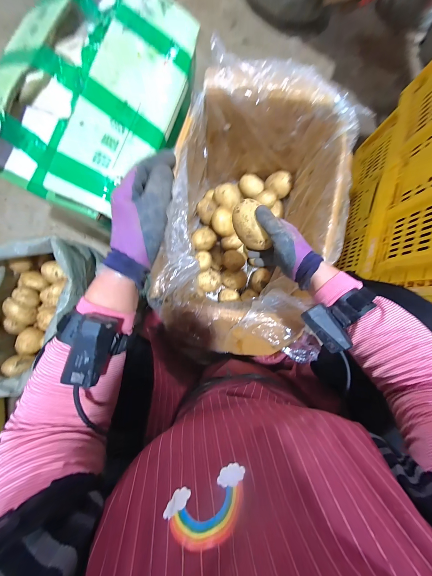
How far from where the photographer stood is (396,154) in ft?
1.76

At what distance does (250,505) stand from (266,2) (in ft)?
4.90

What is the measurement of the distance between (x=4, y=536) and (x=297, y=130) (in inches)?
28.83

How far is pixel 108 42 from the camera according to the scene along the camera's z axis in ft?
1.19

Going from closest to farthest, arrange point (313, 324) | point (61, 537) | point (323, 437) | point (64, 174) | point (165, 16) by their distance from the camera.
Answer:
point (61, 537)
point (323, 437)
point (313, 324)
point (64, 174)
point (165, 16)

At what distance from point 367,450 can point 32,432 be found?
325 mm

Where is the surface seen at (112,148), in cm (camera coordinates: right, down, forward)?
(-19.0, -25.7, 37.0)

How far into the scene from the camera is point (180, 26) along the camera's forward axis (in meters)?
0.40

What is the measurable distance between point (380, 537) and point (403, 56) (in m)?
1.47

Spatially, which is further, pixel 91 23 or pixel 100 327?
pixel 91 23

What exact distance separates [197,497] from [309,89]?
66.8 cm

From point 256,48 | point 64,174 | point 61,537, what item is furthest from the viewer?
point 256,48

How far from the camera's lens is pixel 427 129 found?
471 mm

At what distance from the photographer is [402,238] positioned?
45.9 centimetres

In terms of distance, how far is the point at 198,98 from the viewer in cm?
42.0

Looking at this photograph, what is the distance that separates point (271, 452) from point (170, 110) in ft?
1.88

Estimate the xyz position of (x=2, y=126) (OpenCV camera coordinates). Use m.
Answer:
(-0.385, -0.291, 0.364)

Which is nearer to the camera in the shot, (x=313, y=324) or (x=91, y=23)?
(x=313, y=324)

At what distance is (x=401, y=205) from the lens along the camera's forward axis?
485 millimetres

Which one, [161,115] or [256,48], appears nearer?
[161,115]

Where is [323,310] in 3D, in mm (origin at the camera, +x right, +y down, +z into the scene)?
(153, 32, 289)

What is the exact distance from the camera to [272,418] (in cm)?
21.7

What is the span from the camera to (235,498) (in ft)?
0.51
